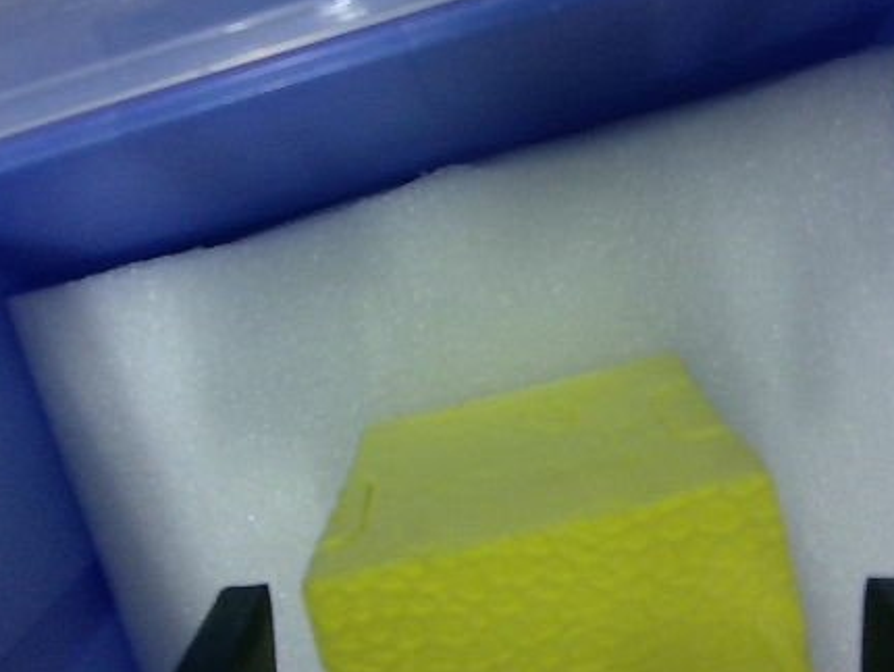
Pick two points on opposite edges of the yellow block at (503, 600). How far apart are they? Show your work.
True size ~ 6.8 cm
Edges: (316, 636), (786, 548)
Apparent size = sqrt((786 - 316)**2 + (636 - 548)**2) = 478 px
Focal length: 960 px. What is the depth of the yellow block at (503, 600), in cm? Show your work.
Depth = focal length * true size / apparent size = 960 * 6.8 / 478 = 13.7 cm
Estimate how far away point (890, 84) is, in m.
0.185
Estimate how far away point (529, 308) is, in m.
0.191
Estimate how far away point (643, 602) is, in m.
0.141
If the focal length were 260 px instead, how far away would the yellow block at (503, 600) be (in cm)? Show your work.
Depth = focal length * true size / apparent size = 260 * 6.8 / 478 = 3.7 cm
